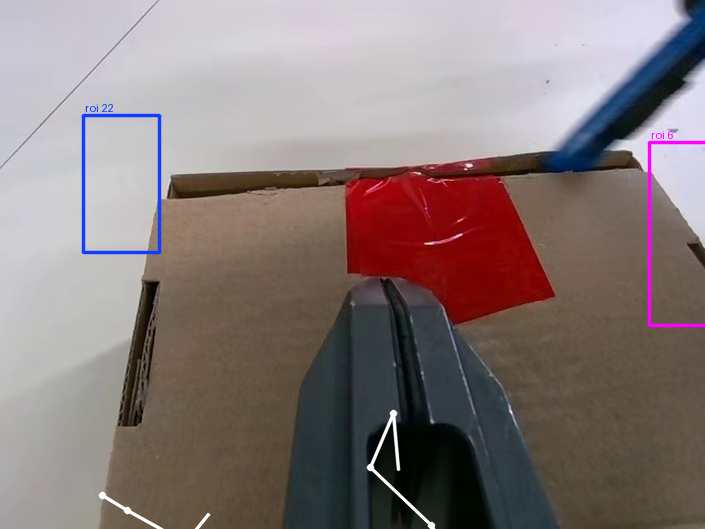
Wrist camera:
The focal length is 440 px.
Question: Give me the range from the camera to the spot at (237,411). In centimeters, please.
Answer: 9.1

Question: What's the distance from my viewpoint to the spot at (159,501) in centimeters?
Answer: 8.0

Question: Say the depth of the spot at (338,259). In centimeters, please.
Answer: 11.4

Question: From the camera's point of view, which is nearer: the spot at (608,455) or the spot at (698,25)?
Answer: spot at (608,455)

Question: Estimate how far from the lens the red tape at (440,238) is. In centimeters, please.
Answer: 12.0

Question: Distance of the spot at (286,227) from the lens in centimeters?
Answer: 12.0

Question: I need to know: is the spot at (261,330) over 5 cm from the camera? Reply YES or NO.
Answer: YES

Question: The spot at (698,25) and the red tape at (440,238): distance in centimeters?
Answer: 8.5

